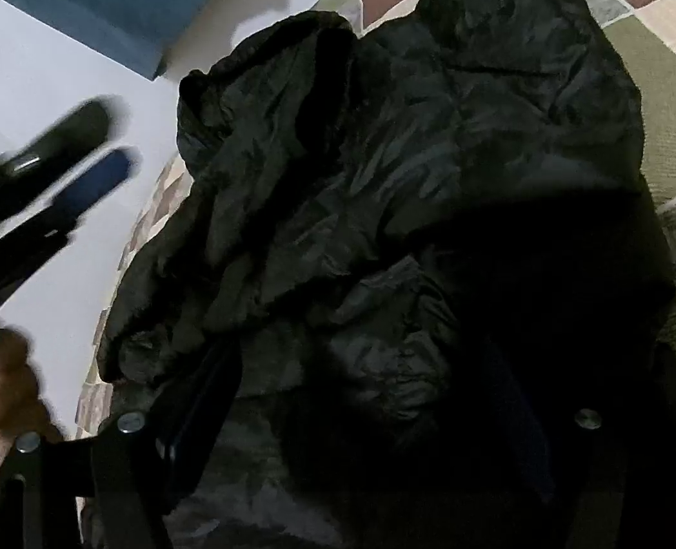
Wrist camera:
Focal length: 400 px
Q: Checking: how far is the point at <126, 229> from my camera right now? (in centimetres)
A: 116.8 centimetres
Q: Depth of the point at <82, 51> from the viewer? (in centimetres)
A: 69.2 centimetres
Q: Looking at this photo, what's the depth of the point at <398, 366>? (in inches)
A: 4.6 inches
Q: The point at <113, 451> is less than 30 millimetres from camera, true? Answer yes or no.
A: no
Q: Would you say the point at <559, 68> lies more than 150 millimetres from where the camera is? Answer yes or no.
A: no
